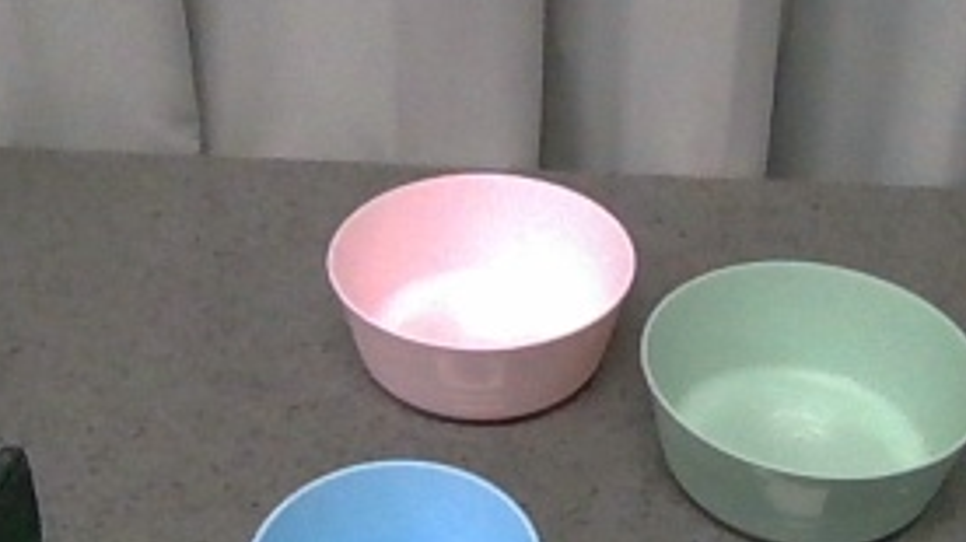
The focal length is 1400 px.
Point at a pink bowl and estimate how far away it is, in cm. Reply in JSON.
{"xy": [477, 281], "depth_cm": 60.5}
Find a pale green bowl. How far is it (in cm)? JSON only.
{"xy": [820, 400], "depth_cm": 53.7}
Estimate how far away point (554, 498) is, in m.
0.500
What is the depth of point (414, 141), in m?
0.690
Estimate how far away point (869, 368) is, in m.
0.532
